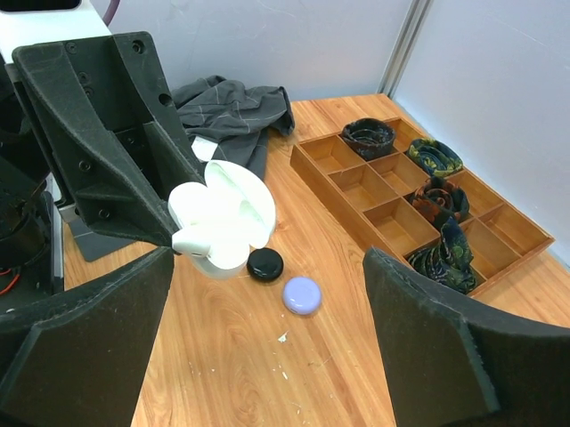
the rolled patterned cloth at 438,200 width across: 0.07 m
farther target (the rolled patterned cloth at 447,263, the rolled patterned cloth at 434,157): the rolled patterned cloth at 434,157
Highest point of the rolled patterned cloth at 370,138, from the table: 0.08 m
